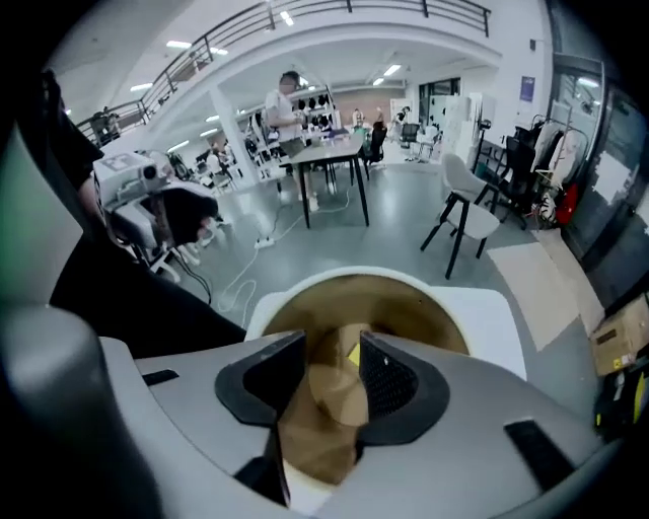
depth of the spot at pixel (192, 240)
Approx. 16.5 cm.
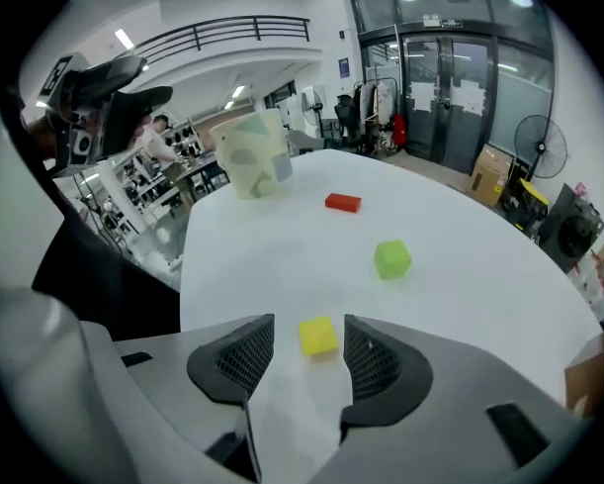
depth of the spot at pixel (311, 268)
Approx. 19.1 cm.
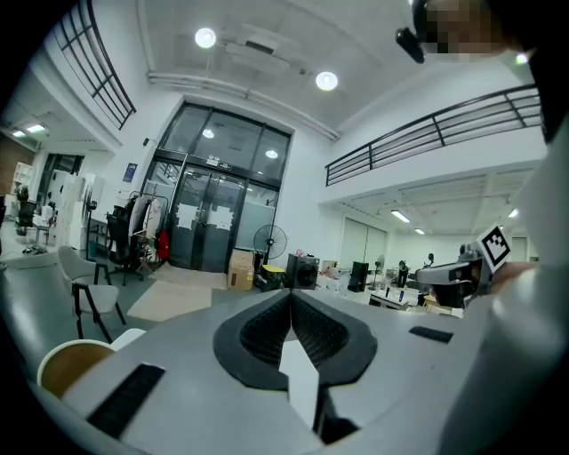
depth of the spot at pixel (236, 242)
Approx. 318.9 cm.
